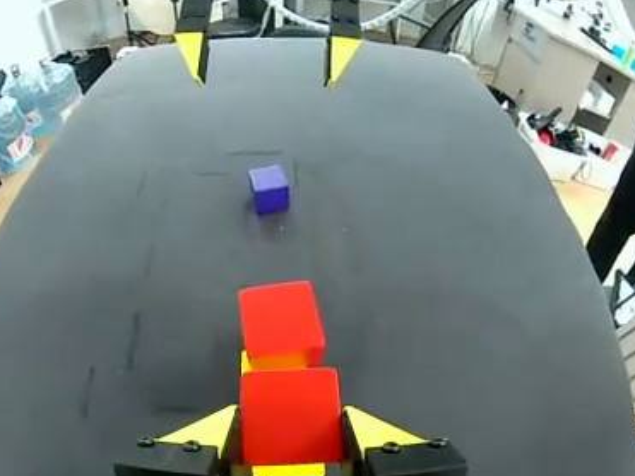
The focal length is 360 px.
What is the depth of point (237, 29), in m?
1.595
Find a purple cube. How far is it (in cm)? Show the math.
Position in the image: (267, 180)
Endpoints: (266, 166), (274, 211)
Apparent size = sqrt((274 - 266)**2 + (211 - 166)**2) = 46 px
Actual size ~ 4.2 cm
Distance = focal length * actual size / apparent size = 360 * 4.2 / 46 = 32.9 cm
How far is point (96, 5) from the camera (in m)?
2.093
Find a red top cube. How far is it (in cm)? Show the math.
Position in the image: (279, 314)
Endpoints: (242, 332), (320, 321)
Apparent size = sqrt((320 - 242)**2 + (332 - 321)**2) = 79 px
Actual size ~ 3.1 cm
Distance = focal length * actual size / apparent size = 360 * 3.1 / 79 = 14.1 cm
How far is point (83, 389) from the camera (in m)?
0.233
